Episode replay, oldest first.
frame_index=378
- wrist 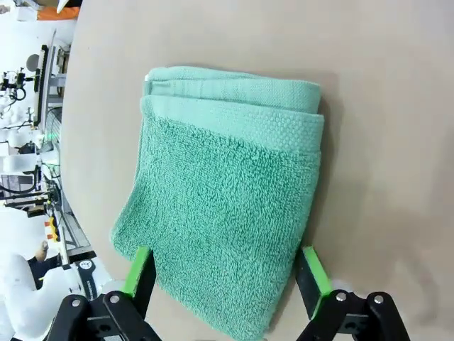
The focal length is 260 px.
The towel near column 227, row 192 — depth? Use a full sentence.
The range from the camera to the towel near column 227, row 192 is 14.6 cm.
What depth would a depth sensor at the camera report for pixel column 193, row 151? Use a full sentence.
The camera depth at pixel column 193, row 151 is 16.5 cm.
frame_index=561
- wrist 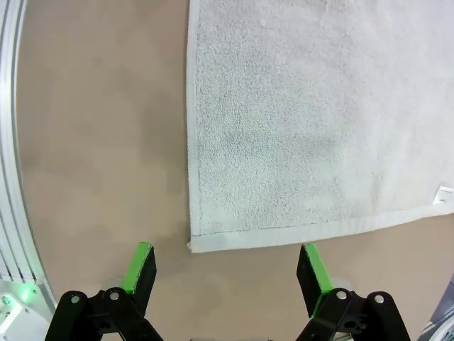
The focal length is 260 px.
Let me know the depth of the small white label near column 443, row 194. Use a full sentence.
From the viewpoint of this photo, the small white label near column 443, row 194 is 23.9 cm away.
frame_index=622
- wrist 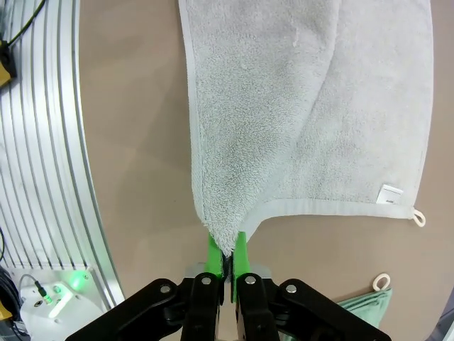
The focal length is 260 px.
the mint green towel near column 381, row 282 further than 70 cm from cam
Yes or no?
No
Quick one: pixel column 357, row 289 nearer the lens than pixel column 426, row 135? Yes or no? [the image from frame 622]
No
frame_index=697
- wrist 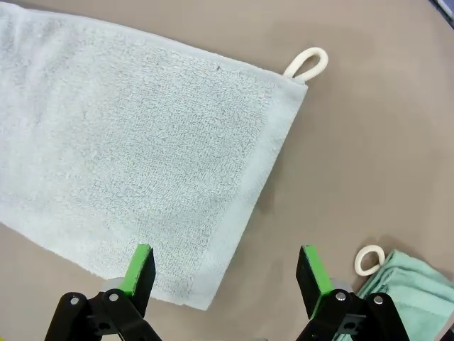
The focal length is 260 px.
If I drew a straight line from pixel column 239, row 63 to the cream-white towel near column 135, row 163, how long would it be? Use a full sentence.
distance from pixel column 239, row 63 to the cream-white towel near column 135, row 163 is roughly 9.3 cm
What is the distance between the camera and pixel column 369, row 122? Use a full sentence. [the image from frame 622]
From where the picture was taken, pixel column 369, row 122 is about 22.3 cm away.
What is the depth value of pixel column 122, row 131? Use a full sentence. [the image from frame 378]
The camera is separated from pixel column 122, row 131 by 30.6 cm.
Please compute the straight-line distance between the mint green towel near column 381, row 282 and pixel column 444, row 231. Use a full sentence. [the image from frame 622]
The mint green towel near column 381, row 282 and pixel column 444, row 231 sit about 14.3 cm from each other.
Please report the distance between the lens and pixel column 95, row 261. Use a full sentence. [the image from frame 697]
In camera coordinates, pixel column 95, row 261 has a depth of 17.4 cm.
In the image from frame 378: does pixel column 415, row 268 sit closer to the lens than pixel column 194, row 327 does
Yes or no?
Yes
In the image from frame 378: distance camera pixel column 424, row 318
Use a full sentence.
The distance between the camera and pixel column 424, row 318 comes out to 9.2 cm.
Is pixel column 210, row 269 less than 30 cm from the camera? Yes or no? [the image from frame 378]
Yes
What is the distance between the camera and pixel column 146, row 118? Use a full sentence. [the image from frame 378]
Judging by eye, pixel column 146, row 118 is 21.6 cm from the camera.
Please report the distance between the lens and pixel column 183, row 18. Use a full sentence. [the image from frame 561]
The image puts pixel column 183, row 18 at a depth of 14.9 cm.
